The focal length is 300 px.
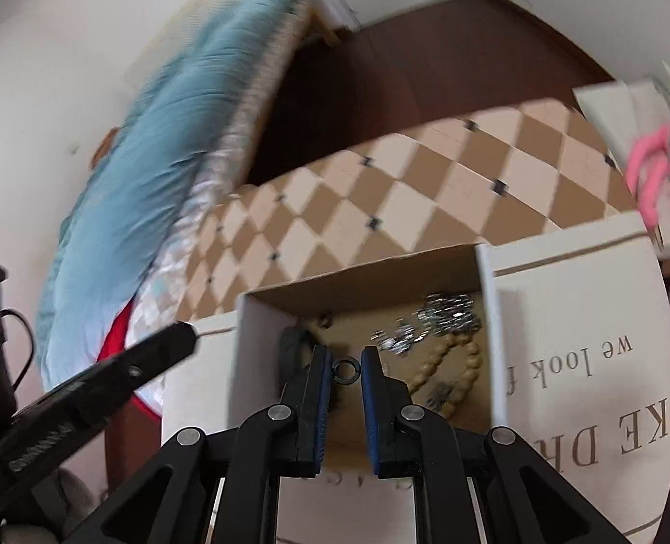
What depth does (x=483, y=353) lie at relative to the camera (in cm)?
18.0

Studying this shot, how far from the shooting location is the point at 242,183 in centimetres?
59.5

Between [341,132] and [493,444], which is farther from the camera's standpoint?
[341,132]

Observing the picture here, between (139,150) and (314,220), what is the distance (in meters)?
0.39

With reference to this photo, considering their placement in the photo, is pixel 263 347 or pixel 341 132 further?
pixel 341 132

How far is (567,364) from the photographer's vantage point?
0.481ft

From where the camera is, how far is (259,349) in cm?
22.7

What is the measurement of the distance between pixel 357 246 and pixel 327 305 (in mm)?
69

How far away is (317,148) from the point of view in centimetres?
114.8

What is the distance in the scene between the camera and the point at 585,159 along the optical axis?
7.08 inches

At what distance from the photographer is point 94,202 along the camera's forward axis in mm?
398

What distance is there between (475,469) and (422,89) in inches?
49.16

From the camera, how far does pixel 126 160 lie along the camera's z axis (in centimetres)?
41.9

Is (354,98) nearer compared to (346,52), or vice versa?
(354,98)

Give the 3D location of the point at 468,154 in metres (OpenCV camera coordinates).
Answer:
(0.126, -0.113, 0.247)

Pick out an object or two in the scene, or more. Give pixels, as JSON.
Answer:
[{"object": "ring", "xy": [346, 370]}]

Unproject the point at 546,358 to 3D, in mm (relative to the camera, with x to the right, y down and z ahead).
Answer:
(142, 58, 157)

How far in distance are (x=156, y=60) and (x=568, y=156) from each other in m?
2.51
